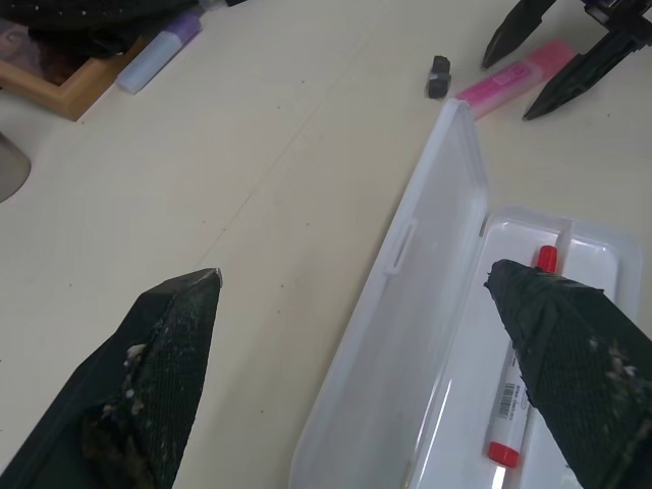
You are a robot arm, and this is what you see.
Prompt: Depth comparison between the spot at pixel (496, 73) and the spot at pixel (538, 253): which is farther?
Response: spot at pixel (496, 73)

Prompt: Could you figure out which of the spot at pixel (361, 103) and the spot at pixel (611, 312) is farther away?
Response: spot at pixel (361, 103)

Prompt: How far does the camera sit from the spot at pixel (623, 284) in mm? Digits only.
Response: 229

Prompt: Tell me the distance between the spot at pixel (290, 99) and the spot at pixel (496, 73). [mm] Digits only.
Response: 176

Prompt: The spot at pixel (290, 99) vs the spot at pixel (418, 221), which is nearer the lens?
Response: spot at pixel (418, 221)

